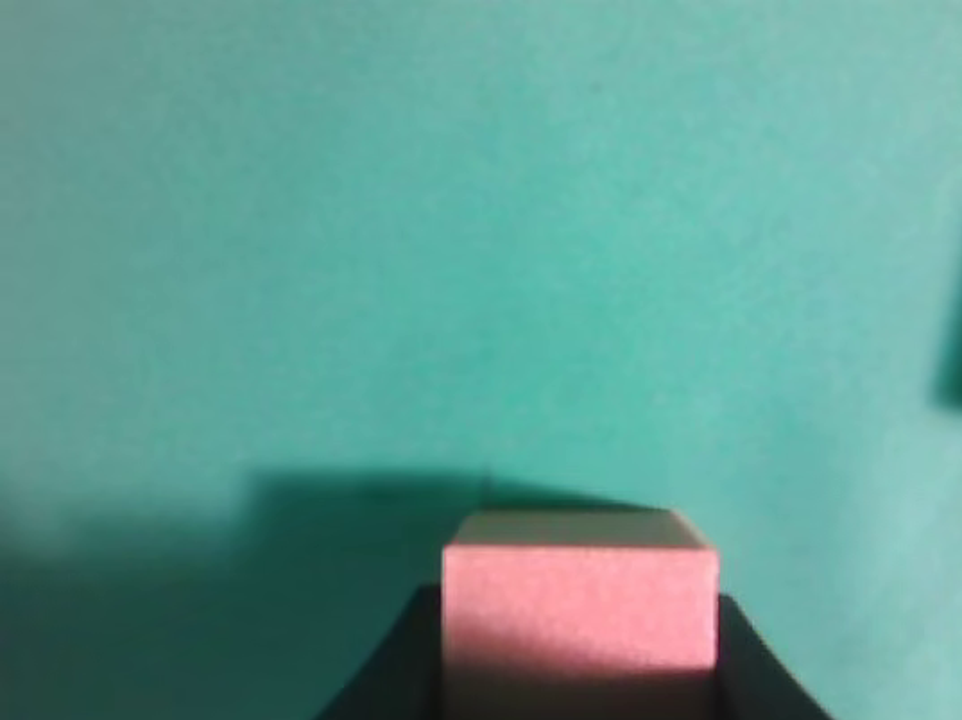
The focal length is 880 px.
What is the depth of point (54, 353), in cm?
12.1
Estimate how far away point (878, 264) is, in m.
0.122
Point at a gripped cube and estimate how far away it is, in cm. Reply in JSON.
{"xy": [579, 613], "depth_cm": 9.6}
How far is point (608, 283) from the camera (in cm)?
12.2
